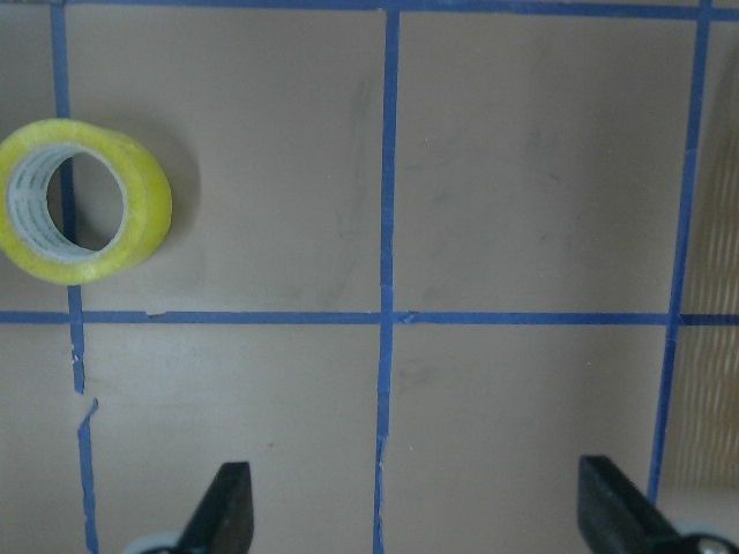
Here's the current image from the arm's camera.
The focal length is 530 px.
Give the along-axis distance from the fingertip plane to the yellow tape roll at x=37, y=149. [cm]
21.0 cm

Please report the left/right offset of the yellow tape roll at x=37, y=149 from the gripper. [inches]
left by 9.4 in

